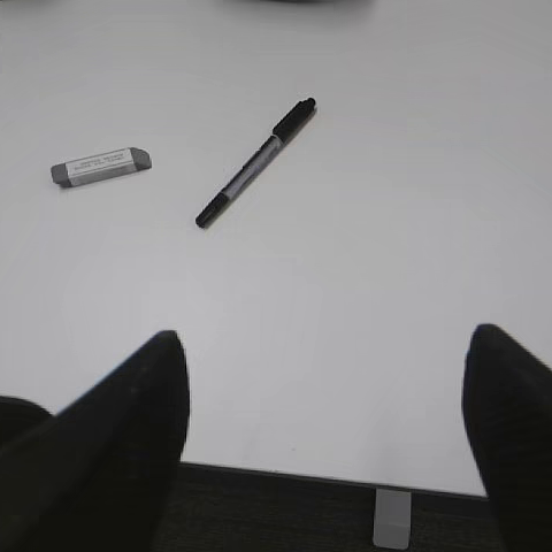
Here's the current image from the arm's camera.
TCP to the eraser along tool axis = 11.5 inches.
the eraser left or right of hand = Left.
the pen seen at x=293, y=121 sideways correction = Left by 0.8 inches.
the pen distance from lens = 16.7 inches.
